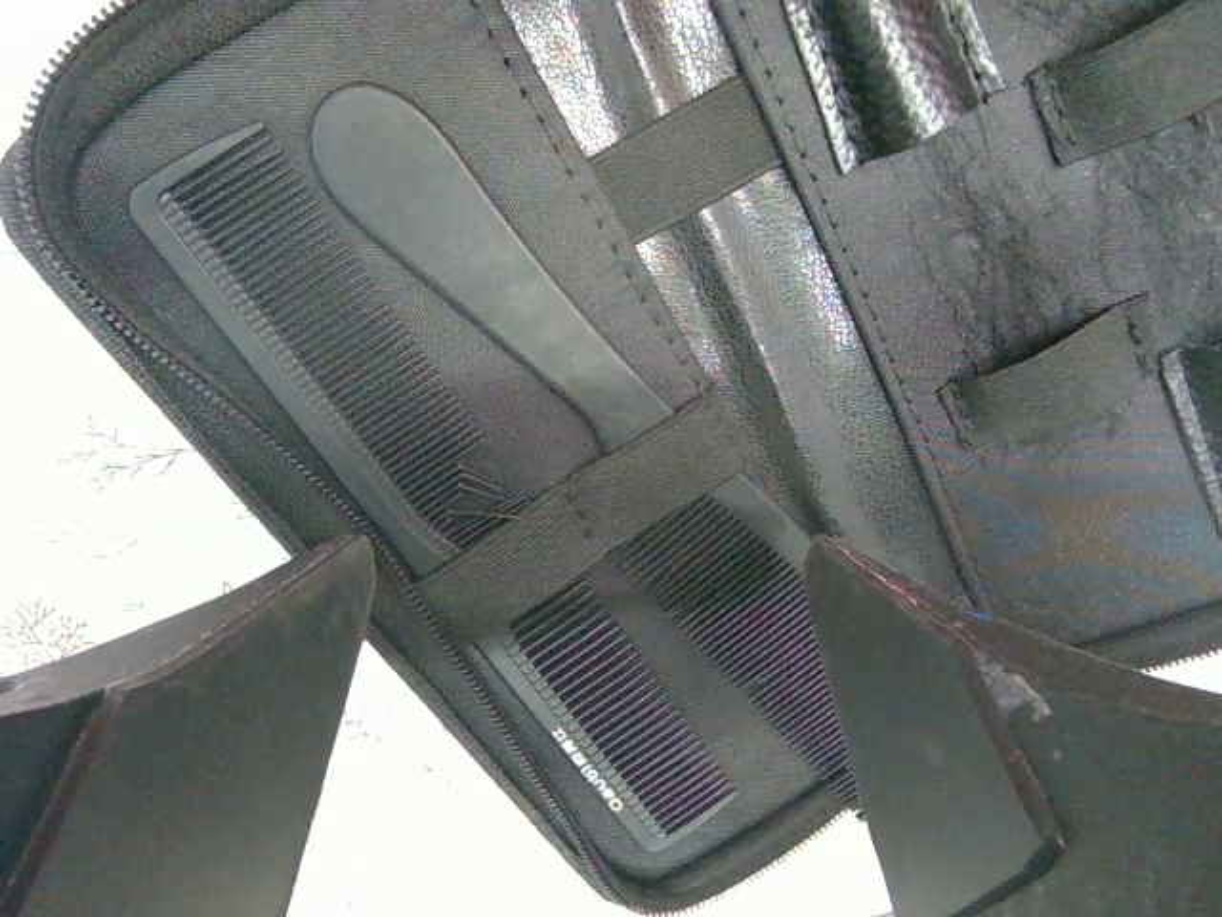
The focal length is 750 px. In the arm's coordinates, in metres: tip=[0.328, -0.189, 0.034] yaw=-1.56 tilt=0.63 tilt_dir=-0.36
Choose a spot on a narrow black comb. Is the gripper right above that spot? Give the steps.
Narrow black comb: at (569, 648)
Going straight down, the gripper lands at: (579, 540)
Gap right in the picture: about -0.002 m
Gap up in the picture: about -0.026 m
Picture right, in the arm's axes = (cos(yaw), sin(yaw)) = (cos(-1.56), sin(-1.56)) = (0.011, -1.000)
Picture up, in the arm's axes = (-sin(yaw), cos(yaw)) = (1.000, 0.011)
Move = gap right * picture right + gap up * picture up = -0.002 * (0.011, -1.000) + (-0.026) * (1.000, 0.011) = (-0.026, 0.002) m
Goal = tip + move = (0.328, -0.189) + (-0.026, 0.002) = (0.302, -0.187) m
Length of the move = sqrt((-0.026)^2 + 0.002^2) = 0.026 m
Lined up (within 0.02 m)? 0.026 >= 0.02, so no
